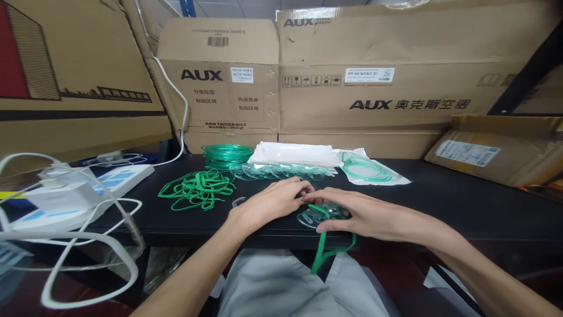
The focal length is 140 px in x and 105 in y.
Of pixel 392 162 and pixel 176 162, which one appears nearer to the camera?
pixel 176 162

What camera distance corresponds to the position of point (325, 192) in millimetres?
225

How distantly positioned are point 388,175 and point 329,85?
40.4 centimetres

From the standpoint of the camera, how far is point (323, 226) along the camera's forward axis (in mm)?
210

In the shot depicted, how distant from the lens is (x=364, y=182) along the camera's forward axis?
35.5 centimetres

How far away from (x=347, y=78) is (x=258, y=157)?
416 mm

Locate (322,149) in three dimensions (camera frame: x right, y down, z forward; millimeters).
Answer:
(136, -47, 506)

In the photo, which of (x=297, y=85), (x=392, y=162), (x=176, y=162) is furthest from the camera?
(x=392, y=162)

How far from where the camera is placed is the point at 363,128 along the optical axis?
50.5cm

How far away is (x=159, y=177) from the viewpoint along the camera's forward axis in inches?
16.05

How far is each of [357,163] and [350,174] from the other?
0.090 m

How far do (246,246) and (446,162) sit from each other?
735 mm

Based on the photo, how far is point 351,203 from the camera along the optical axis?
189 millimetres

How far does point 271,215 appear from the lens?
19.4 centimetres

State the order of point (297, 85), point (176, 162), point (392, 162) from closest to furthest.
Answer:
point (297, 85) → point (176, 162) → point (392, 162)

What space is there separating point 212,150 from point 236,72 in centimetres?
31.9

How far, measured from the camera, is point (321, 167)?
36.6 cm

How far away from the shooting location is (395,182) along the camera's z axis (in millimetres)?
376

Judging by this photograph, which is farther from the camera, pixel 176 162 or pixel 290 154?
pixel 176 162

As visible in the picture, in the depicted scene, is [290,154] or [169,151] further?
[169,151]

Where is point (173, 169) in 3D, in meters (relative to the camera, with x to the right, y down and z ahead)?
(-0.387, 0.049, 0.488)

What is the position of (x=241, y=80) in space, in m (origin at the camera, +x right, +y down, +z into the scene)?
(-0.132, -0.322, 0.433)

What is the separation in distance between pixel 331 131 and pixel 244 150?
327 mm
